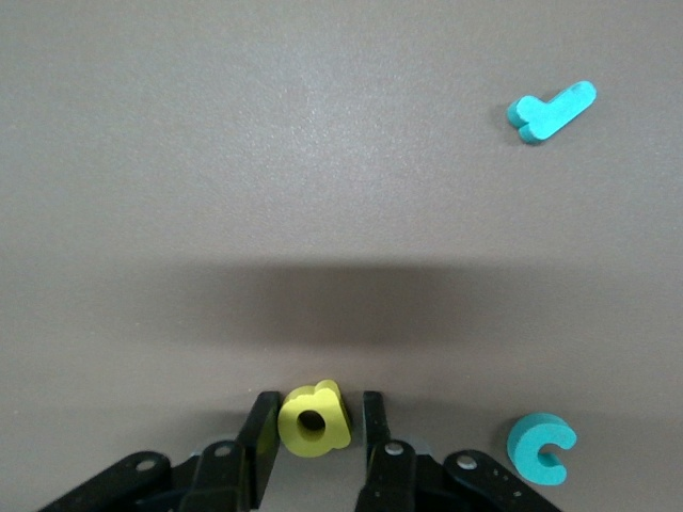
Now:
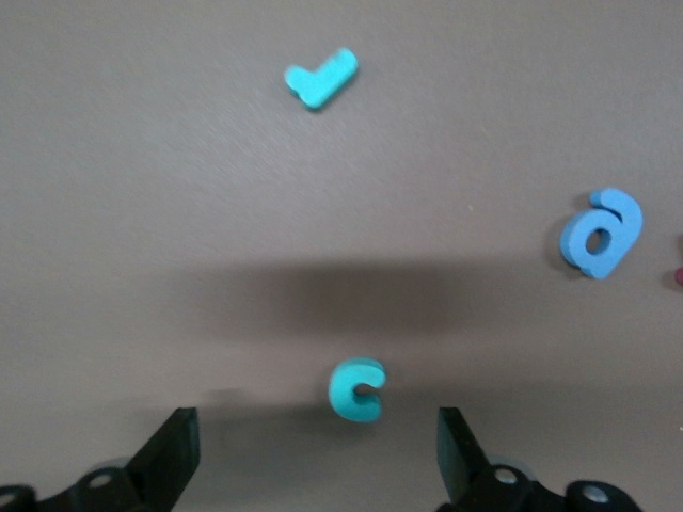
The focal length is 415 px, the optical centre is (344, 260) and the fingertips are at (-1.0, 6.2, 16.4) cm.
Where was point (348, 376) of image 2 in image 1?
[537, 435]
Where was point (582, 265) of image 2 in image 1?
out of view
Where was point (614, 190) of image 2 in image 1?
out of view
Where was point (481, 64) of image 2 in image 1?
out of view
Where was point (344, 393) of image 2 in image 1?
[529, 452]
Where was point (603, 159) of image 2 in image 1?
out of view
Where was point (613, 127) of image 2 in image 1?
out of view
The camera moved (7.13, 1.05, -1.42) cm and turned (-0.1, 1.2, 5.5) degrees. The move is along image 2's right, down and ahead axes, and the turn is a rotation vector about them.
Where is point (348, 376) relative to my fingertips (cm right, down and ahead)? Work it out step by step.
Same point in image 1: (537, 435)
Lens distortion: small
With the camera's turn undone = (537, 435) rotated by (0.1, -1.2, -5.5) degrees = (542, 414)
Shift in x = 542 − 348 = 194 px
Pixels from centre = 542 − 344 = 198 px
Depth = (focal length × move right − pixels from centre × move ahead) ÷ shift = (415 × 7.13 − 198 × (-1.42)) ÷ 194 = (2958.95 − (-281.16)) ÷ 194 = 3240.11 ÷ 194 = 16.7 cm
Right of the camera = (x − centre x) × depth ÷ focal length = (348 − 344) × 16.7 ÷ 415 = 0.2 cm
Down from the camera = (y − centre y) × depth ÷ focal length = (376 − 260) × 16.7 ÷ 415 = 4.7 cm
Offset = (right, down, depth) − fingertips = (0.2, 4.7, 16.7) − (-1.0, 6.2, 16.4) = (1.2, -1.5, 0.3) cm
Between the fingers? maybe
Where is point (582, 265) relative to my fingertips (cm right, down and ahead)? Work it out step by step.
Same point in image 1: out of view, so can't triangulate
Depth by eye ≈ 16.1 cm
Right of the camera = (x − centre x) × depth ÷ focal length = (582 − 344) × 16.1 ÷ 415 = 9.2 cm
Down from the camera = (y − centre y) × depth ÷ focal length = (265 − 260) × 16.1 ÷ 415 = 0.2 cm
Offset = (right, down, depth) − fingertips = (9.2, 0.2, 16.1) − (-1.0, 6.2, 16.4) = (10.2, -6.0, -0.3) cm
Between the fingers? no
